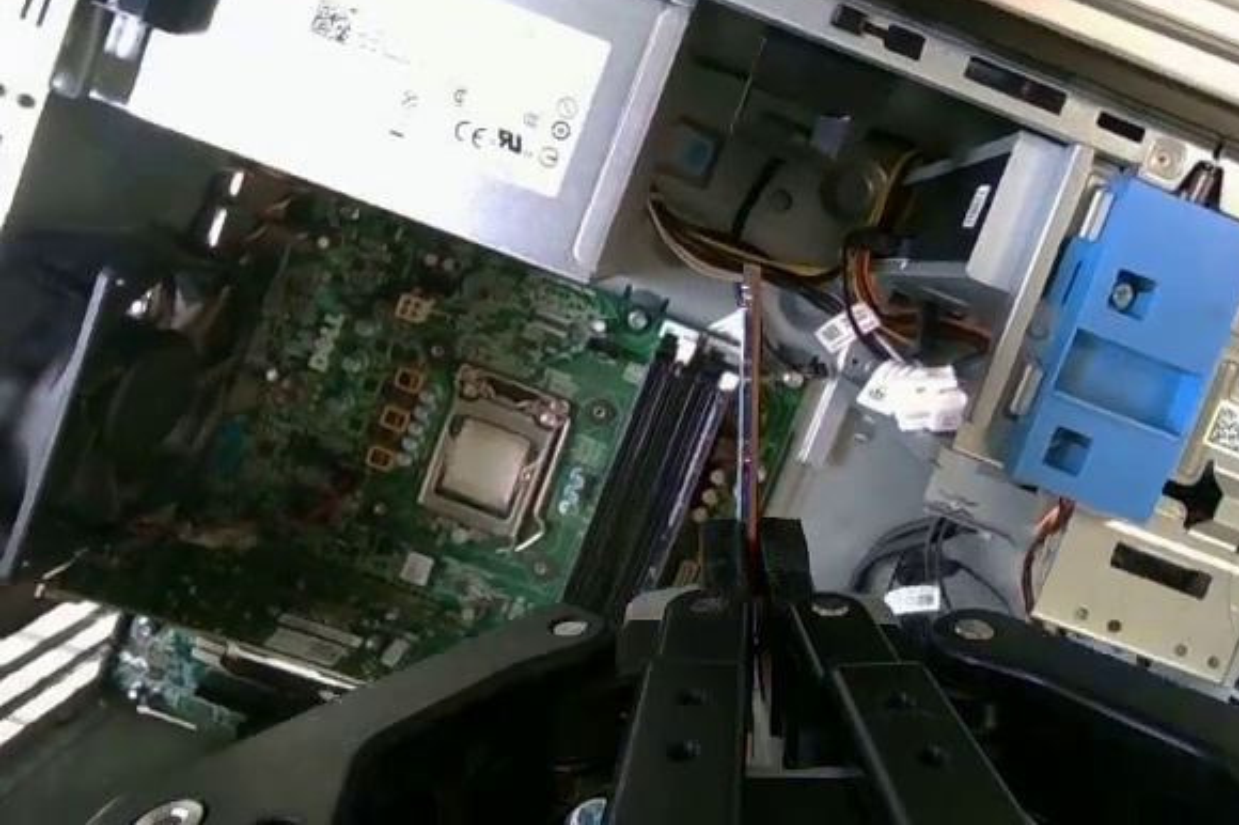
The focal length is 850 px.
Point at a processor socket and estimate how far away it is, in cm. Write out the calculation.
Position in the image: (492, 471)
Opposite edges: (476, 528), (522, 385)
Span in pixels = sqrt((522 - 476)^2 + (528 - 385)^2) = 150 px
True span ≈ 6.6 cm
Depth = focal length * true span / span in pixels = 850 * 6.6 / 150 = 37.4 cm
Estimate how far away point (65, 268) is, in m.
0.227
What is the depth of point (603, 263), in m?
0.234
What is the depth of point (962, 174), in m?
0.259
